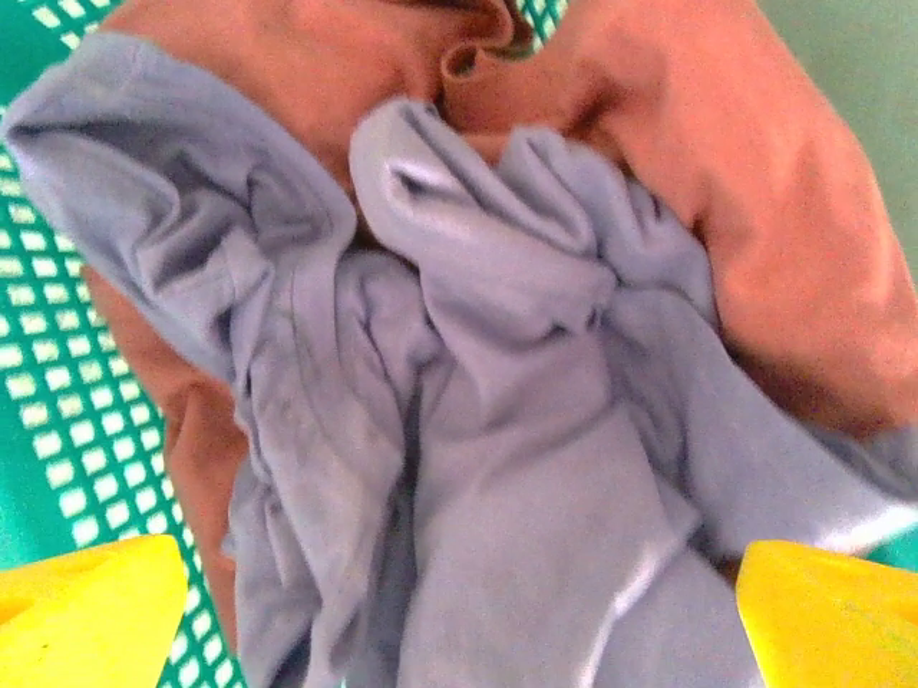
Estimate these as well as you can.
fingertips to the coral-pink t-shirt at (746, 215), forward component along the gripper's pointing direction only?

0.088 meters along the approach axis.

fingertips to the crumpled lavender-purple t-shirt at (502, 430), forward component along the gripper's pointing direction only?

0.090 meters along the approach axis.

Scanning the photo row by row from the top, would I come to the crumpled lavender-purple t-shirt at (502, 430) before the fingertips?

Yep.

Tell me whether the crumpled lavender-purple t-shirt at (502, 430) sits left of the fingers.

nope

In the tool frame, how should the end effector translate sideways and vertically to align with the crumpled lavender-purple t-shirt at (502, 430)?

The gripper should go 0.013 meters right and 0.031 meters down.

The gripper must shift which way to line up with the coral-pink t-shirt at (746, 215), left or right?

The answer is right.

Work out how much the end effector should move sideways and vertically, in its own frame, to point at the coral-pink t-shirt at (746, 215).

Aligning the claw with the coral-pink t-shirt at (746, 215) in the gripper's frame takes 0.078 meters right and 0.040 meters up.

